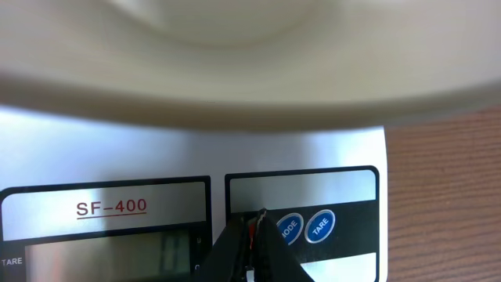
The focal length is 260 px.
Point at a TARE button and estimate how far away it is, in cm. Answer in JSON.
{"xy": [318, 228], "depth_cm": 10.6}
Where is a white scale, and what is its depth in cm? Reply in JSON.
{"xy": [126, 227], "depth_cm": 8.9}
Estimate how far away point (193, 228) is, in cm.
9.4
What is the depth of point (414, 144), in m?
0.14
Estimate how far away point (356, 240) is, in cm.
11.0
